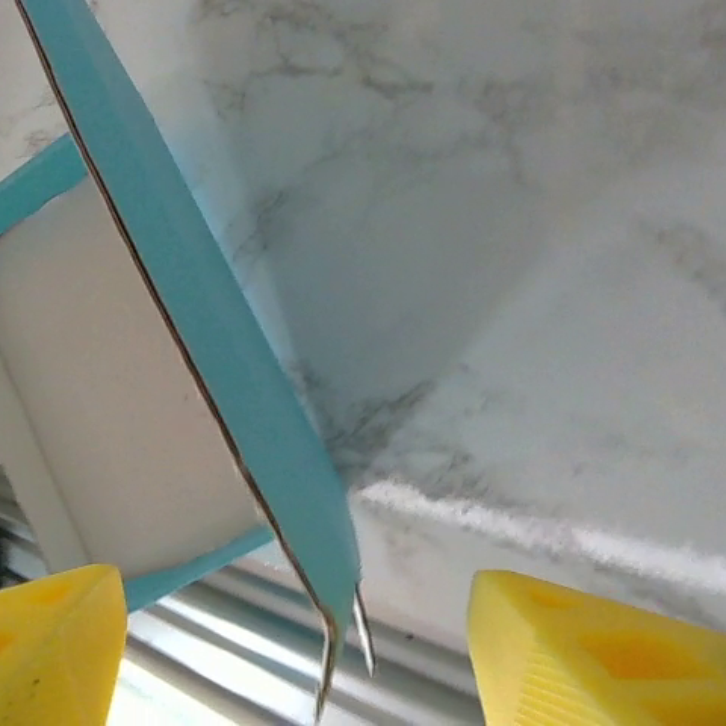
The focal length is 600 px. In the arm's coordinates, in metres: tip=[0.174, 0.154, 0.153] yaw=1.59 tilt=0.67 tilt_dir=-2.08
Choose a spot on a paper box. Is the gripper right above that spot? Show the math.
Paper box: pixel (158, 445)
Where the gripper would land: (530, 433)
Offset right in the picture ~ -0.161 m
Offset up in the picture ~ -0.022 m
Picture right, in the arm's axes = (cos(yaw), sin(yaw)) = (cos(1.59), sin(1.59)) = (-0.019, 1.000)
Picture up, in the arm's axes = (-sin(yaw), cos(yaw)) = (-1.000, -0.019)
Move = offset right * picture right + offset up * picture up = -0.161 * (-0.019, 1.000) + (-0.022) * (-1.000, -0.019) = (0.025, -0.161) m
Goal = tip + move = (0.174, 0.154) + (0.025, -0.161) = (0.199, -0.007) m
Distance to move = sqrt(0.025**2 + (-0.161)**2) = 0.163 m
Lined up (within 0.02 m)? 0.163 >= 0.02, so no
